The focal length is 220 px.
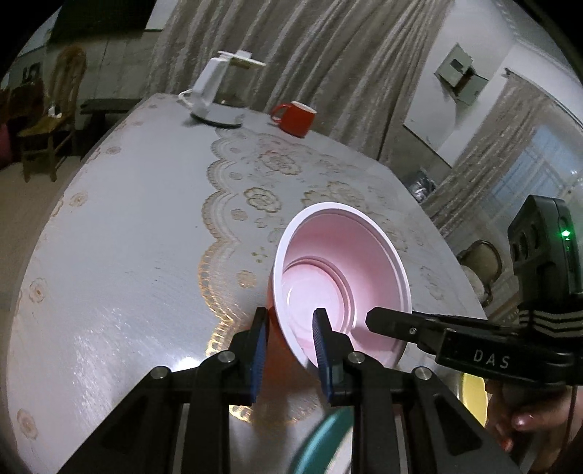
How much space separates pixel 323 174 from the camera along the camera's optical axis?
18.76 inches

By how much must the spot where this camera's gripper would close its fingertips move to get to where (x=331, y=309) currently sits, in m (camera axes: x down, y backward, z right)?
(0.008, -0.037, 0.033)

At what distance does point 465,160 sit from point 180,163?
277.2 cm

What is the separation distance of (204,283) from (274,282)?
0.389 feet

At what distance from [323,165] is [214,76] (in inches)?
12.98

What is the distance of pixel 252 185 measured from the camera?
1.075 ft

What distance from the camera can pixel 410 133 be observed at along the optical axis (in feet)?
6.65

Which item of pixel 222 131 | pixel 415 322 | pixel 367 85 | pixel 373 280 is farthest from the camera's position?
pixel 367 85

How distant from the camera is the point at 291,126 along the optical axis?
558 millimetres

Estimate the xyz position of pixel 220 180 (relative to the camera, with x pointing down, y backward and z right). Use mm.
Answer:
(-107, -304, -100)

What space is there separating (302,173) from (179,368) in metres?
0.40

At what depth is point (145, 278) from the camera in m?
0.17

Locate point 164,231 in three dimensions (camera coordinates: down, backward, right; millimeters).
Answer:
(-24, -208, -131)

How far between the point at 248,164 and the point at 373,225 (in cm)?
28.2

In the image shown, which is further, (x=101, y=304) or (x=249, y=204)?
(x=249, y=204)

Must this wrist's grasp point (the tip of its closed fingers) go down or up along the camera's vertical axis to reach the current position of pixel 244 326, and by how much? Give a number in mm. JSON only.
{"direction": "down", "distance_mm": 29}

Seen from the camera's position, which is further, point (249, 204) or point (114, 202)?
point (249, 204)

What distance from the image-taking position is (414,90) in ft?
4.20

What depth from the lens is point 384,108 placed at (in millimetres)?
1433

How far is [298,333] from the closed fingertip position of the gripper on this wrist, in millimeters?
26

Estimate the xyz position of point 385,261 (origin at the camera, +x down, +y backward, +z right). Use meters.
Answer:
(0.006, -0.162, 0.074)

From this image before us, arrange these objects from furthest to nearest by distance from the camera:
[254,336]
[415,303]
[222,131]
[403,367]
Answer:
[222,131], [415,303], [403,367], [254,336]

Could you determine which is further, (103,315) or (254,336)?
(103,315)

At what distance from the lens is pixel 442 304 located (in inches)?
14.82

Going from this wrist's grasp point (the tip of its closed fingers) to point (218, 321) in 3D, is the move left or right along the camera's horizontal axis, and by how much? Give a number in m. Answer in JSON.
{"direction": "left", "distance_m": 0.061}

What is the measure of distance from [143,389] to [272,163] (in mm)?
416

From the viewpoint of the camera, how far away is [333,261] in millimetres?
175
